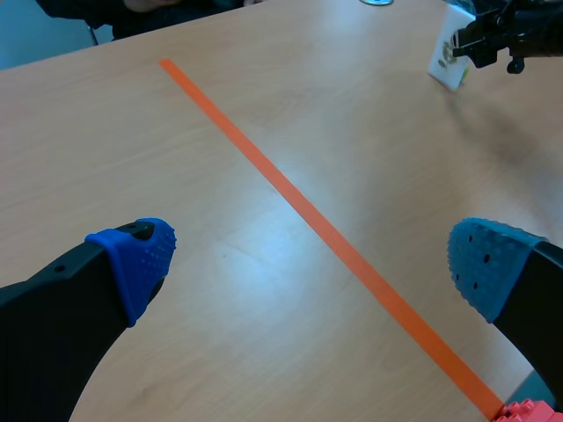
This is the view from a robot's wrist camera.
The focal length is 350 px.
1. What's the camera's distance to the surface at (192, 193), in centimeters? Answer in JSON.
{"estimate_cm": 37.4}
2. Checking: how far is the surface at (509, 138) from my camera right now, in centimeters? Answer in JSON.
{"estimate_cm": 45.6}
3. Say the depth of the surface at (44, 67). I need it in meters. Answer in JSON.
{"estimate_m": 0.487}
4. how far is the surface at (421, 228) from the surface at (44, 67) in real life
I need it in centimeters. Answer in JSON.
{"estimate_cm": 55.0}
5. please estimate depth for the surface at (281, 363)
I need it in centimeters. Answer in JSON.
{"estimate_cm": 28.2}
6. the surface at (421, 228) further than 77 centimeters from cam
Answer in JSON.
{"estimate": false}
